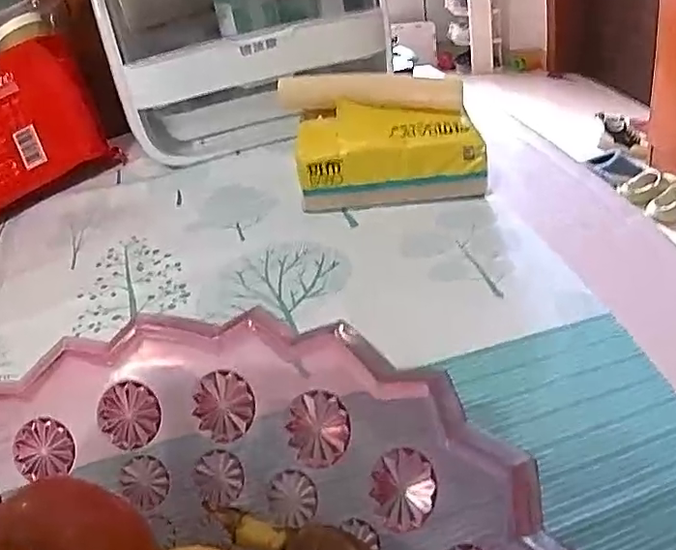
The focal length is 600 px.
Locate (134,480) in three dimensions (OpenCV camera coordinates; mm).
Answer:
(-87, 84, 230)

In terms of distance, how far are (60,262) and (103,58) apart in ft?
0.987

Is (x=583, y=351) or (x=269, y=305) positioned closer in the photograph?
(x=583, y=351)

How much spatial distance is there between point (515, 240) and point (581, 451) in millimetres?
173

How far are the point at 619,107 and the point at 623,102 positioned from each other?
0.127 metres

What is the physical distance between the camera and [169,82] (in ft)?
1.588

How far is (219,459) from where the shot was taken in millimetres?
230

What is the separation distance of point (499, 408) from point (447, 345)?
50 mm

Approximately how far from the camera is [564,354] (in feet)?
0.964

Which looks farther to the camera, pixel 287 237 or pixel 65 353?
pixel 287 237

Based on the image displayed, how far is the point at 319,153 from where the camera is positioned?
1.365 ft

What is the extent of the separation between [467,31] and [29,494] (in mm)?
3300

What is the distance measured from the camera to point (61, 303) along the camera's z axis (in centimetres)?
39.6

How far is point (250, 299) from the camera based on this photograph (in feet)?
1.195

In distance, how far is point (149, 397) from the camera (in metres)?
0.239

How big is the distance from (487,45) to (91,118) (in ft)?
9.504

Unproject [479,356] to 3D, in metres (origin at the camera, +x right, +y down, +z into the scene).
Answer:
(0.074, 0.041, 0.300)

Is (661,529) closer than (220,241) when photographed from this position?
Yes

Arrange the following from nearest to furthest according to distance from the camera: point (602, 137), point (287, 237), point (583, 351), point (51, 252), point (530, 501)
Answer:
point (530, 501), point (583, 351), point (287, 237), point (51, 252), point (602, 137)

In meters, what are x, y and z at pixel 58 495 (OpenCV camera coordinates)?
(-0.099, 0.073, 0.181)

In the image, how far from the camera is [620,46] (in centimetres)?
265.4

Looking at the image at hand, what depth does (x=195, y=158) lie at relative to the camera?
0.547 meters

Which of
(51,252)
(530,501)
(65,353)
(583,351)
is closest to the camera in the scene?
(530,501)
